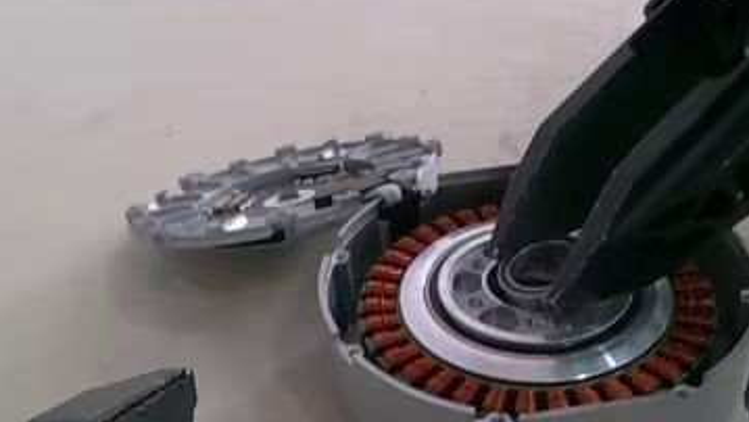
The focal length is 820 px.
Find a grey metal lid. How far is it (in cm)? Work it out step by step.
Pixel: (270, 199)
Endpoints: (145, 235), (442, 149)
Apparent size = sqrt((442 - 145)^2 + (235 - 149)^2) = 309 px
True size ≈ 8.6 cm
Distance = focal length * true size / apparent size = 820 * 8.6 / 309 = 22.8 cm
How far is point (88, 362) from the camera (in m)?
0.21
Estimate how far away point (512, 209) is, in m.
0.19
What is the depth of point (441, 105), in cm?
30.9
